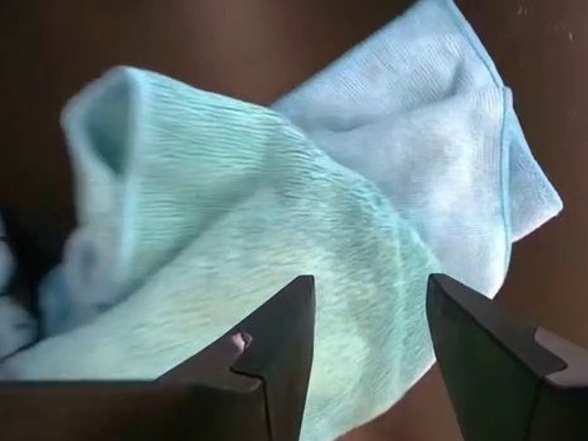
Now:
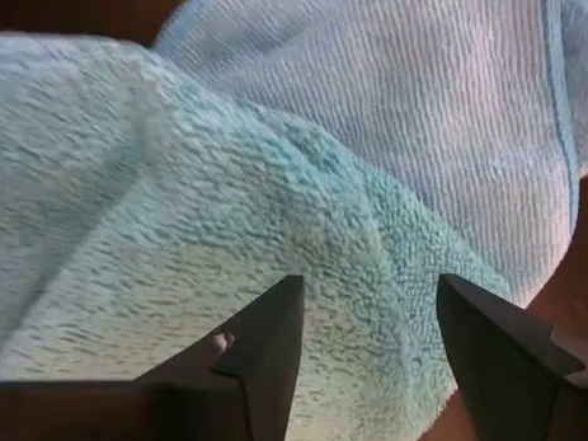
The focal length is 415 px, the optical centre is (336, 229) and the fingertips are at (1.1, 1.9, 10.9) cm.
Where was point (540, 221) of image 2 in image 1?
[487, 264]
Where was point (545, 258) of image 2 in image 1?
[488, 287]
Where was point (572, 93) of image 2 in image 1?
[511, 191]
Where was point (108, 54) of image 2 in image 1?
[267, 116]
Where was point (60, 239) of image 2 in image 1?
[202, 215]
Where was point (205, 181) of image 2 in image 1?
[307, 196]
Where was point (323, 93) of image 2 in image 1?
[372, 162]
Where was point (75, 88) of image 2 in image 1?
[244, 130]
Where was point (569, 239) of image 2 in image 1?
[503, 279]
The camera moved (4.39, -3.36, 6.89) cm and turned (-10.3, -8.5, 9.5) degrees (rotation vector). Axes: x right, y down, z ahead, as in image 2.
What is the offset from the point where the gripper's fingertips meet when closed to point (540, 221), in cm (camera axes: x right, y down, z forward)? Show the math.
In image 1: (487, 264)
Lens distortion: small
Corrected for the turn = (487, 264) rotated by (10.3, 8.5, -9.5) degrees = (560, 156)
Shift in y = 156 - 221 = -65 px
Pixels from centre = 156 - 229 = -73 px
Depth = (focal length · move down - pixels from centre · move ahead) / shift = (415 · (-3.36) - (-73) · 6.89) / (-65) = (-1394.4 - (-502.97)) / (-65) = -891.43 / (-65) = 13.7 cm
Right of the camera = (x - centre x) · depth / focal length = (540 - 336) · 13.7 / 415 = 6.7 cm
Down from the camera = (y - centre y) · depth / focal length = (221 - 229) · 13.7 / 415 = -0.3 cm
From the fingertips = (right, down, depth) - fingertips = (6.7, -0.3, 13.7) - (1.1, 1.9, 10.9) = (5.6, -2.2, 2.8) cm
Between the fingers? no
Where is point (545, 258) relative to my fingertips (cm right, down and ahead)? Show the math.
In image 1: (488, 287)
Lens distortion: small
Corrected for the turn = (488, 287) rotated by (10.3, 8.5, -9.5) degrees = (563, 181)
Shift in y = 181 - 258 = -77 px
Pixels from centre = 181 - 229 = -48 px
Depth = (focal length · move down - pixels from centre · move ahead) / shift = (415 · (-3.36) - (-48) · 6.89) / (-77) = (-1394.4 - (-330.72)) / (-77) = -1063.68 / (-77) = 13.8 cm
Right of the camera = (x - centre x) · depth / focal length = (545 - 336) · 13.8 / 415 = 6.9 cm
Down from the camera = (y - centre y) · depth / focal length = (258 - 229) · 13.8 / 415 = 1.0 cm
From the fingertips = (right, down, depth) - fingertips = (6.9, 1.0, 13.8) - (1.1, 1.9, 10.9) = (5.8, -0.9, 2.9) cm
Between the fingers? no
